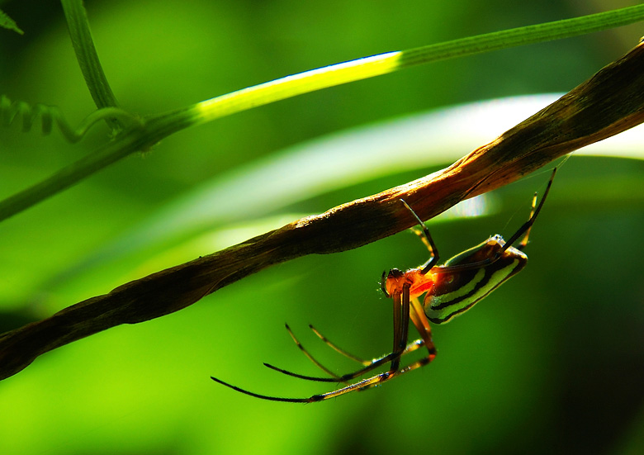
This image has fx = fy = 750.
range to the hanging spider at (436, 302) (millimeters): 51
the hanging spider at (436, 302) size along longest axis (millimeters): 25
